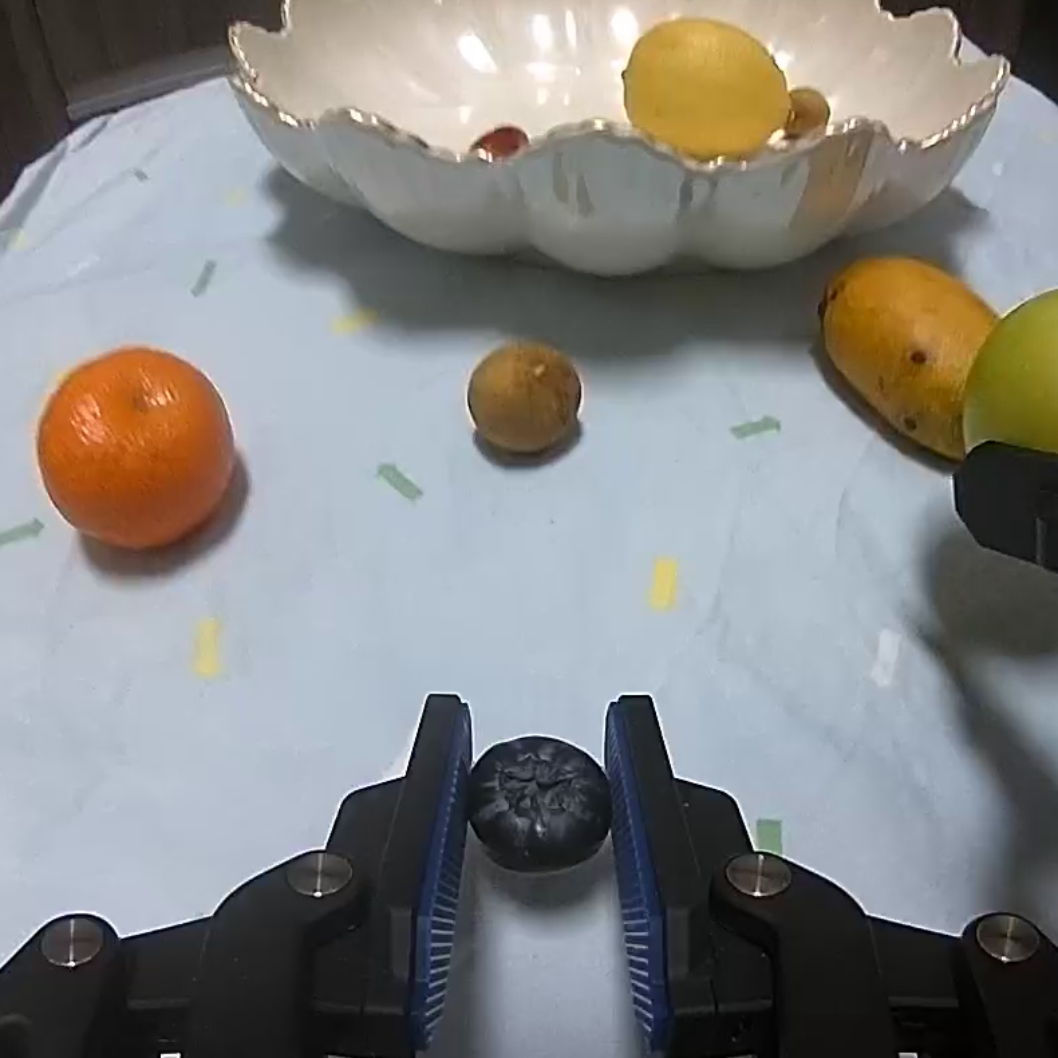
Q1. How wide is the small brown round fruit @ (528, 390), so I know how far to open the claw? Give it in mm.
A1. 26mm.

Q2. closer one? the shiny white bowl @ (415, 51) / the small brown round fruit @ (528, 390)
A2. The small brown round fruit.

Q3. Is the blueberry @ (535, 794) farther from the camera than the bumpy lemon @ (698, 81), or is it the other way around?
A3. The bumpy lemon.

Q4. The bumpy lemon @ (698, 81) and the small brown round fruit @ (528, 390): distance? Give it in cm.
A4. 15.2cm.

